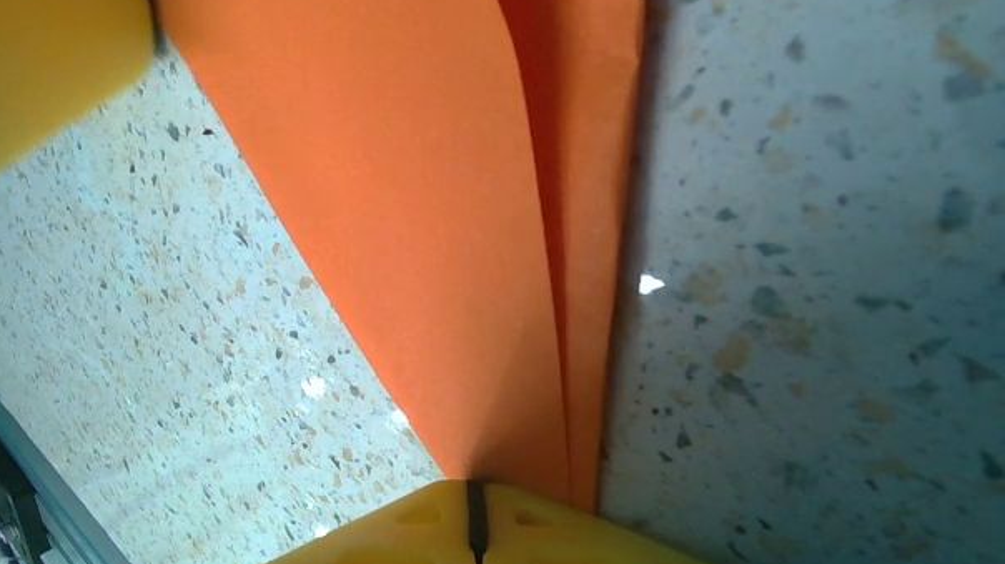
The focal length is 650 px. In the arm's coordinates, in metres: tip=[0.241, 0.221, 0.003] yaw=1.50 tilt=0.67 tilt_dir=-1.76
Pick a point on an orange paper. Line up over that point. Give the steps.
Orange paper: pixel (411, 44)
Going straight down, the gripper lands at: (490, 512)
Error right in the image ≈ -0.009 m
Error up in the image ≈ 0.064 m
Image right, in the arm's axes = (cos(yaw), sin(yaw)) = (cos(1.50), sin(1.50)) = (0.071, 0.997)
Image up, in the arm's axes = (-sin(yaw), cos(yaw)) = (-0.997, 0.071)
Move = error right × image right + error up × image up = -0.009 × (0.071, 0.997) + 0.064 × (-0.997, 0.071) = (-0.064, -0.004) m
Goal = tip + move = (0.241, 0.221) + (-0.064, -0.004) = (0.177, 0.217) m
Distance to move = √((-0.064)² + (-0.004)²) = 0.064 m
Lined up to begin with (within 0.02 m)? 0.064 ≥ 0.02, so no
